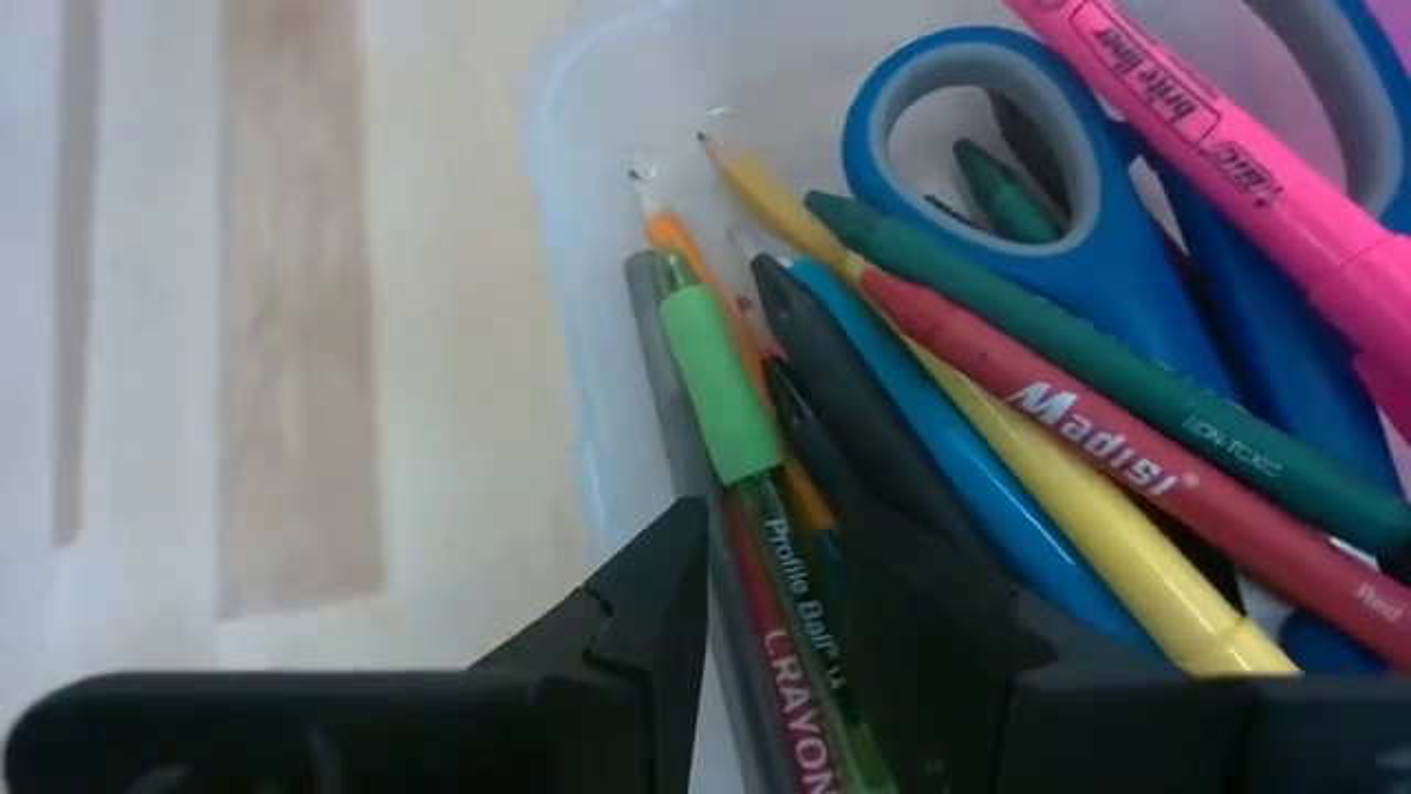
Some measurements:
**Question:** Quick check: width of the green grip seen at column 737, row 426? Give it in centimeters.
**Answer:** approx. 1.0 centimeters

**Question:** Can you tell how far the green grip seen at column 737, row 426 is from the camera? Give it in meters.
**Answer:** approx. 0.117 meters

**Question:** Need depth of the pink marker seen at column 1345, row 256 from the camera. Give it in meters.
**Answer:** approx. 0.090 meters

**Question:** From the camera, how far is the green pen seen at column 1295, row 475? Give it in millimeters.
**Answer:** approx. 89 millimeters

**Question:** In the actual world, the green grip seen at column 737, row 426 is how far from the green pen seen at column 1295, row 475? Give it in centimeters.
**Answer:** approx. 7.5 centimeters

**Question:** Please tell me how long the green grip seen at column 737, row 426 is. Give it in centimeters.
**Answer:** approx. 3.4 centimeters

